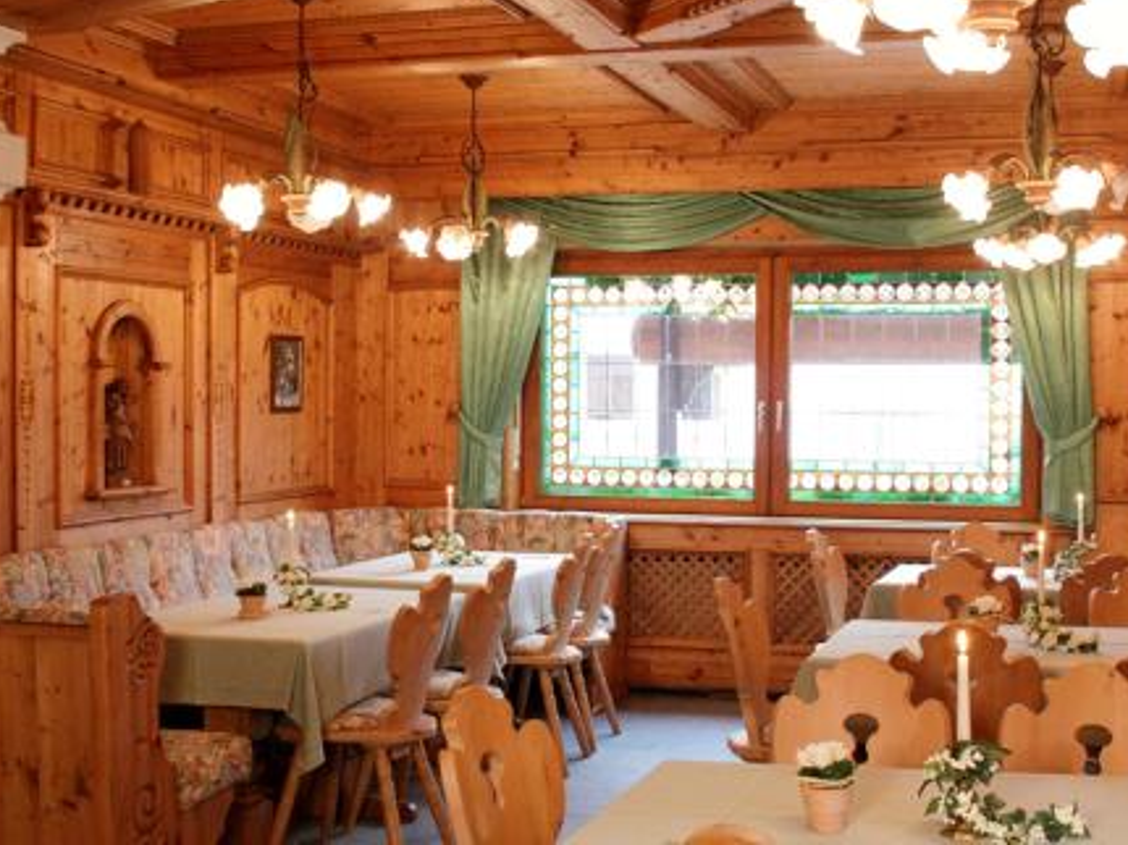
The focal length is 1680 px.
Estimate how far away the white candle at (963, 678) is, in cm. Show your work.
Opposite edges: (962, 627), (963, 742)
Actual span ≈ 20.5 cm
Apparent span = √((963 - 962)² + (742 - 627)²) = 115 px
Depth = focal length × actual span / apparent span = 1680 × 20.5 / 115 = 299.5 cm
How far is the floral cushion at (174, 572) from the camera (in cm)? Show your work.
Opposite edges: (165, 531), (177, 604)
Actual span ≈ 32.5 cm
Apparent span = √((177 - 165)² + (604 - 531)²) = 74 px
Depth = focal length × actual span / apparent span = 1680 × 32.5 / 74 = 737.8 cm
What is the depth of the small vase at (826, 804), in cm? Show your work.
Opposite edges: (826, 781), (826, 834)
Actual span ≈ 9.7 cm
Apparent span = 834 - 781 = 53 px
Depth = focal length × actual span / apparent span = 1680 × 9.7 / 53 = 307.5 cm
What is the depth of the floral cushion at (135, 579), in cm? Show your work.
Opposite edges: (131, 536), (150, 614)
Actual span ≈ 33.2 cm
Apparent span = √((150 - 131)² + (614 - 536)²) = 80 px
Depth = focal length × actual span / apparent span = 1680 × 33.2 / 80 = 697.2 cm
